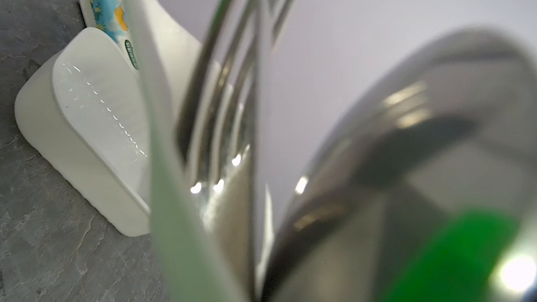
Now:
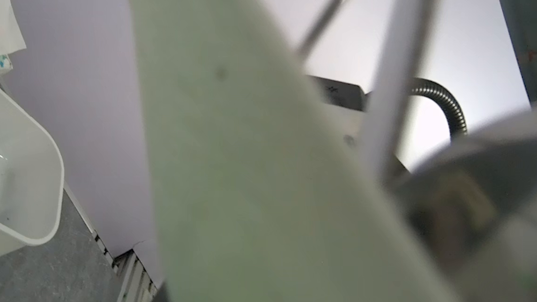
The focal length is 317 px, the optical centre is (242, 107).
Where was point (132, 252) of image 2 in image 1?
hidden
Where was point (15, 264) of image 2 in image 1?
[144, 247]
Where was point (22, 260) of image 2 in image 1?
[149, 245]
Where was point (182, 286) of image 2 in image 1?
moved
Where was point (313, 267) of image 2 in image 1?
moved
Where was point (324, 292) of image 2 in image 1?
moved
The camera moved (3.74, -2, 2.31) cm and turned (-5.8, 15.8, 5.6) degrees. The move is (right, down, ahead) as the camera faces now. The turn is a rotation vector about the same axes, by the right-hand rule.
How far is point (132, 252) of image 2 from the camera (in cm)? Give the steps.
Match in image 1: hidden, so can't triangulate
Depth ≈ 66.0 cm
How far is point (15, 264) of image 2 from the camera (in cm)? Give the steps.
Match in image 1: (144, 247)
Lens distortion: small, but non-square pixels can throw off triangulation
Depth ≈ 37.5 cm
